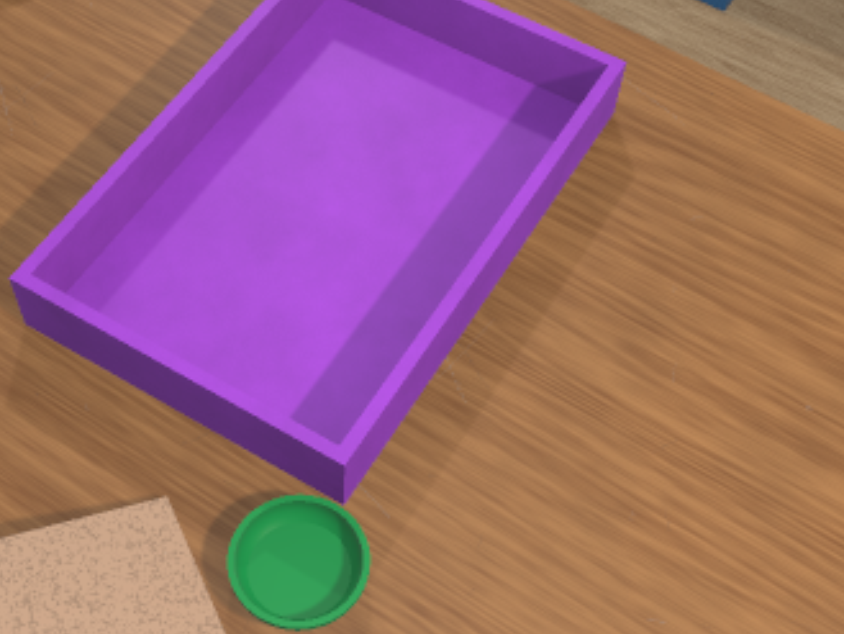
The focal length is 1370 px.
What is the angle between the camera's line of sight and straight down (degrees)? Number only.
33
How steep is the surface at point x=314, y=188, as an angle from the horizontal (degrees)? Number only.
0
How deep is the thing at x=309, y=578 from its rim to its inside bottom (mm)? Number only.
12
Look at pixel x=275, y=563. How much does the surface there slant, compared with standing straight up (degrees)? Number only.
90
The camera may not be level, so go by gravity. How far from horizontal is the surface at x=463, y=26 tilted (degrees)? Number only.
90
